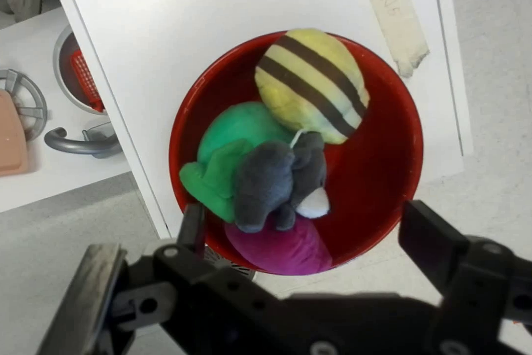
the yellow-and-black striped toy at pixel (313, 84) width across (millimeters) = 49
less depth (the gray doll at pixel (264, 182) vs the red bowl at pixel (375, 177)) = gray doll
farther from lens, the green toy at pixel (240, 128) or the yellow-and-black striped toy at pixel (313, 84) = green toy
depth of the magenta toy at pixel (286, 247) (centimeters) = 21.7
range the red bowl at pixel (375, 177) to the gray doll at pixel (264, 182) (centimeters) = 10.5
